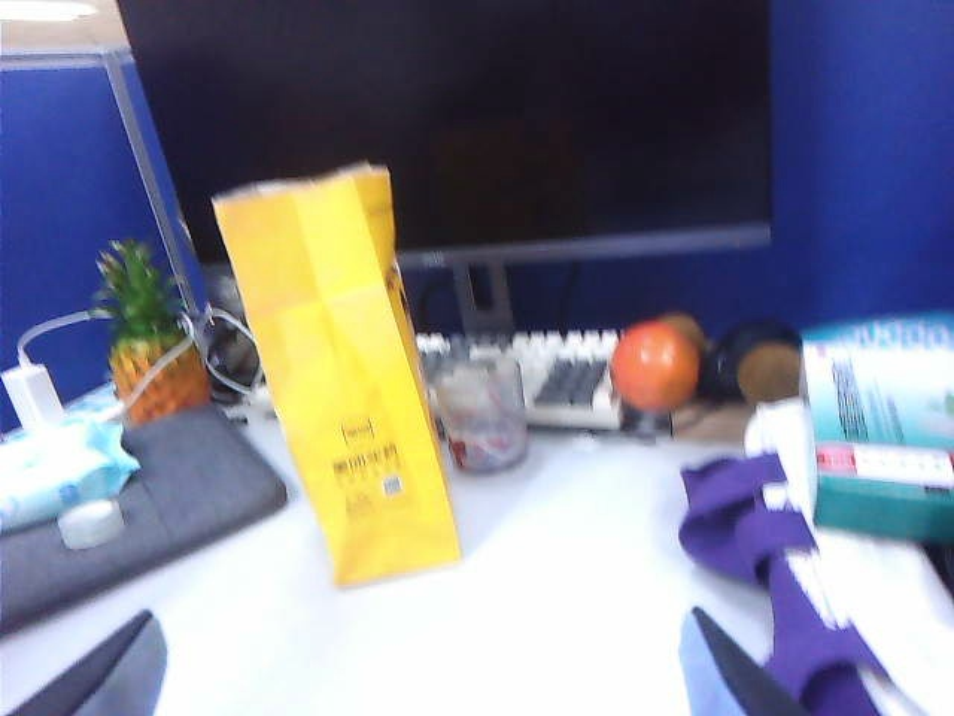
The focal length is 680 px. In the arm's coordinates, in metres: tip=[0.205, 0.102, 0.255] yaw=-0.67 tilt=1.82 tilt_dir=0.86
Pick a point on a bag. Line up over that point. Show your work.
Bag: at (334, 375)
Where the gripper would land: below the image
Error right in the image ≈ -0.106 m
Error up in the image ≈ 0.334 m
Image right, in the arm's axes = (cos(yaw), sin(yaw)) = (cos(-0.67), sin(-0.67)) = (0.784, -0.621)
Image up, in the arm's axes = (-sin(yaw), cos(yaw)) = (0.621, 0.784)
Move = error right * image right + error up * image up = -0.106 * (0.784, -0.621) + 0.334 * (0.621, 0.784) = (0.124, 0.328) m
Target = tip + move = (0.205, 0.102) + (0.124, 0.328) = (0.329, 0.430) m
Distance to move = sqrt(0.124^2 + 0.328^2) = 0.351 m
Already lined up (within 0.02 m)? 0.351 >= 0.02, so no
